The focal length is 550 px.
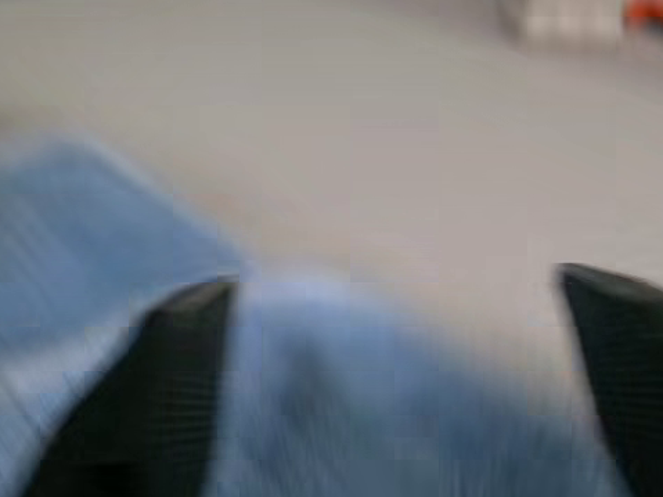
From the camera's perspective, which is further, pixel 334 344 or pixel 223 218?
pixel 223 218

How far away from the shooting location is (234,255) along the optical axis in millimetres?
191

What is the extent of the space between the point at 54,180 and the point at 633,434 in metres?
0.22

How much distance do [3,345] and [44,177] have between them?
0.09m

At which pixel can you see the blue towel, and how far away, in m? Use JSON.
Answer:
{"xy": [364, 454], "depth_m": 0.126}

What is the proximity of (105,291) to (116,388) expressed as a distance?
11.4 centimetres

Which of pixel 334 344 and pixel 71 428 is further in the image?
pixel 334 344

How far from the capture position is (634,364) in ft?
0.25

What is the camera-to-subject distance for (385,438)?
0.427ft

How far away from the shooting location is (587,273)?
95mm

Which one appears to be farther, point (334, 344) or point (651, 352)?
point (334, 344)

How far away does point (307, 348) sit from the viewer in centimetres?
15.3

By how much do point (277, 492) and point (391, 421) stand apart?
0.107ft

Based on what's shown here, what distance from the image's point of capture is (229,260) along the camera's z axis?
0.615 ft

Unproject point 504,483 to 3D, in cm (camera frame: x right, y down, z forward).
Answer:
(3.9, 5.3, 12.0)

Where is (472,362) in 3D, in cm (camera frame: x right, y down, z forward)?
(4.1, 3.3, 15.5)

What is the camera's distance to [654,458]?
0.07 m

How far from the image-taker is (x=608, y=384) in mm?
81
